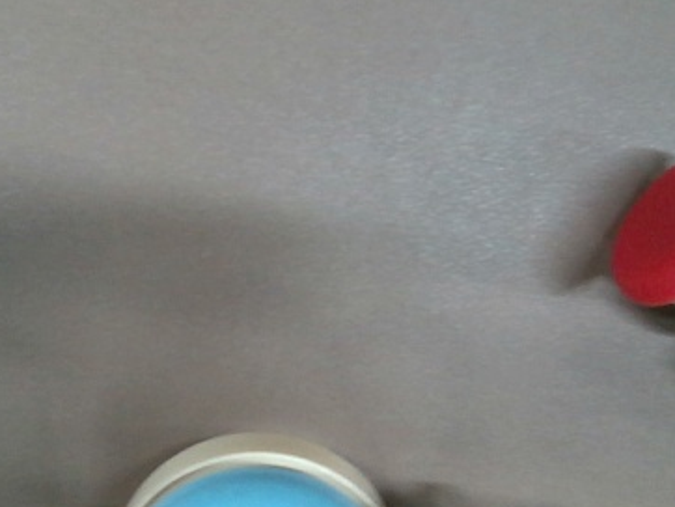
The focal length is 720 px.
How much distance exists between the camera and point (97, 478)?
15.4 centimetres

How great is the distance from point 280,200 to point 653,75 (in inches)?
3.41

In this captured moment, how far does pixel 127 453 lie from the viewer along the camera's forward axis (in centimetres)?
15.4

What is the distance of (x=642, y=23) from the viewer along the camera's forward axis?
0.528 feet

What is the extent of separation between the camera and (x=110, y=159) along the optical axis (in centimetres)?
15.0

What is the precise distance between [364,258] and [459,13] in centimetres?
5.6

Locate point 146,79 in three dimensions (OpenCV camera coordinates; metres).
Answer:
(-0.040, -0.037, 0.151)

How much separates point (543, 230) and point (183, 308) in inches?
3.16

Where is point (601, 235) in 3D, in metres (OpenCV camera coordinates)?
(0.058, -0.004, 0.162)

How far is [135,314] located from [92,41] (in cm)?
5.8

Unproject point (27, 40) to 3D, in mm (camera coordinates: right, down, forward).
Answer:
(-64, -44, 148)

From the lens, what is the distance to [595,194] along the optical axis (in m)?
0.162

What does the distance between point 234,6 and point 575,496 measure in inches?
5.20

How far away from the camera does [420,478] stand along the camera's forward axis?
161 mm

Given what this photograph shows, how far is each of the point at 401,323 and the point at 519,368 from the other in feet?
0.094

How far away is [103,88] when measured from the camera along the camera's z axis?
15.0 cm

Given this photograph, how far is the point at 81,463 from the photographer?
0.153m

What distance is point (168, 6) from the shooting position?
15.0 centimetres
